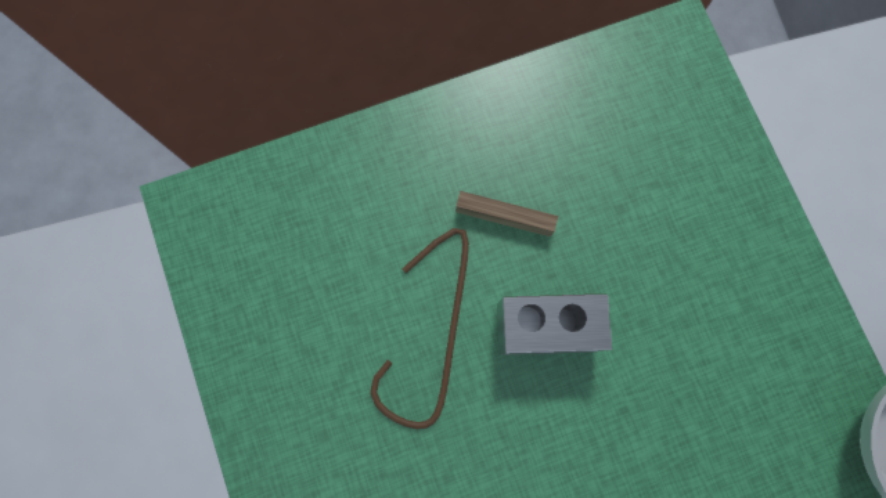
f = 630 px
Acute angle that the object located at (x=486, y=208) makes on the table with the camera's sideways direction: 15 deg
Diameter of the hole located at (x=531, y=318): 0.7 inches
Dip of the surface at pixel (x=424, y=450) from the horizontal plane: 0 deg
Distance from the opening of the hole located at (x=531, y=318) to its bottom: 0.7 inches
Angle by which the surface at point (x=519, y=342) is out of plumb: 90 deg
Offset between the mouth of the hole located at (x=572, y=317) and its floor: 1.3 inches
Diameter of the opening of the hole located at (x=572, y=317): 0.7 inches
